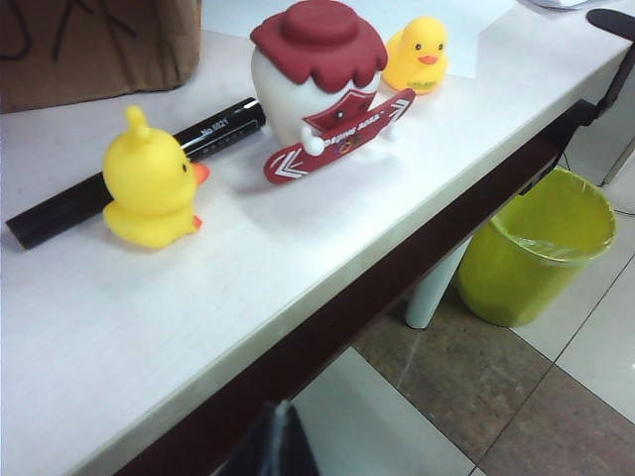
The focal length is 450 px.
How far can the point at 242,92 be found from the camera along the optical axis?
28.8cm

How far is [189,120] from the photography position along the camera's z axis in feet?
0.875

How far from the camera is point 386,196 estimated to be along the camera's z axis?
0.234m

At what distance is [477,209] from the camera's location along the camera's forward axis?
27.6cm

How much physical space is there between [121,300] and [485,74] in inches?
10.84

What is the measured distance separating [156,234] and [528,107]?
24.3cm

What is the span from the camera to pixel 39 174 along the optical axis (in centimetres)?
23.1

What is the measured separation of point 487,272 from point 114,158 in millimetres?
782

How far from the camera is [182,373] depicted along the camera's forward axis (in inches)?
6.62

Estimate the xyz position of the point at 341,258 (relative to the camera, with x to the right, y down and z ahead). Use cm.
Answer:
(0.7, 0.9, 20.7)

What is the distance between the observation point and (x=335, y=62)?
19.7 centimetres

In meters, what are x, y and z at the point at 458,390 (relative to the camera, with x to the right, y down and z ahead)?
(0.245, 0.279, 0.835)

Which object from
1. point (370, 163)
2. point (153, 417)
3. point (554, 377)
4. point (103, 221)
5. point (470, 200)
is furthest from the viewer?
point (554, 377)

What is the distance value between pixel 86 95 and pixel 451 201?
0.224 m

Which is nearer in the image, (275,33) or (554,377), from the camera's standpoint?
(275,33)

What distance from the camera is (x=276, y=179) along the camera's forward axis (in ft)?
0.715

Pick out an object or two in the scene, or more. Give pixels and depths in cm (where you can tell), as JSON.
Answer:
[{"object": "green bin", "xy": [536, 247]}, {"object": "doll", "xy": [316, 78], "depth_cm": 19.8}, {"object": "paper box", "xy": [94, 41], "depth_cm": 24.9}]

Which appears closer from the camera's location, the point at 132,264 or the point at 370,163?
the point at 132,264
